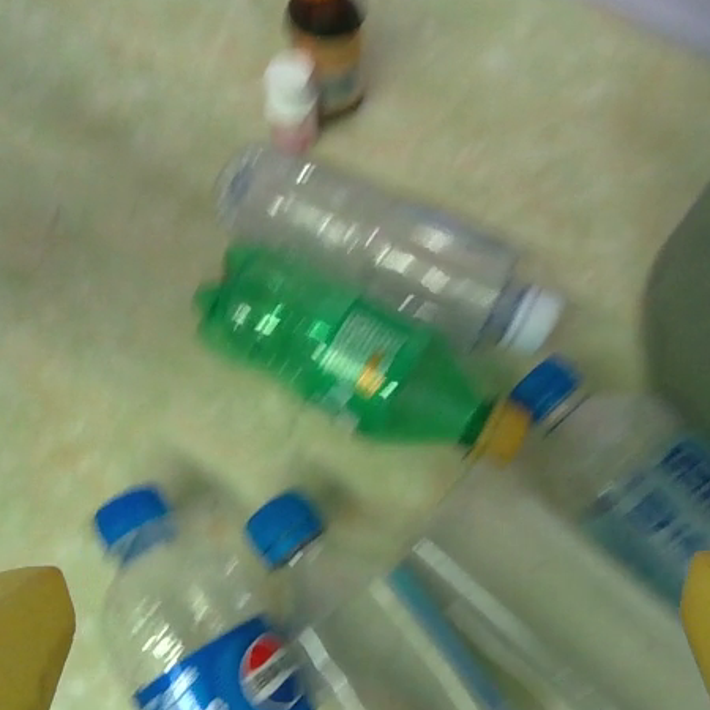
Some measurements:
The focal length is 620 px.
Which gripper side, left or right, should face away from the Pepsi-labelled bottle at (202, 633) for a sideways push, as the camera sees it?

Right.

Packing a shelf left to right in the order shown in the photo, does the brown orange-capped bottle at (328, 41) go in after or before the blue-labelled bottle at (660, 475)?

Before.

Would the blue-labelled bottle at (660, 475) survive a crop that discards the left half of the image?

Yes.

Which side of the brown orange-capped bottle at (328, 41), right or left from the camera's view, can a gripper come in from sideways with no risk of bumping the Pepsi-labelled bottle at (202, 633)?

Right.

Could a small rightward step, from the camera's view, help line the gripper up with the small white-capped bottle at (292, 100)?

No.

